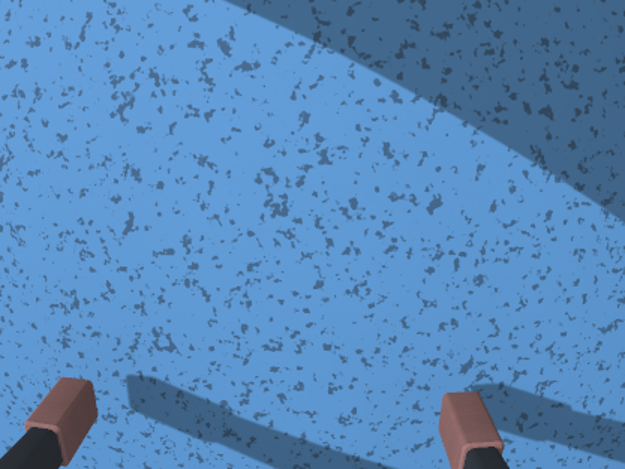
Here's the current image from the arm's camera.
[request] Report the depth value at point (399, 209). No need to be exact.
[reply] 5 inches
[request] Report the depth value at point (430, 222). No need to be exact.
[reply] 5 inches
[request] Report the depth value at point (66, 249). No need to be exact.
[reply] 5 inches
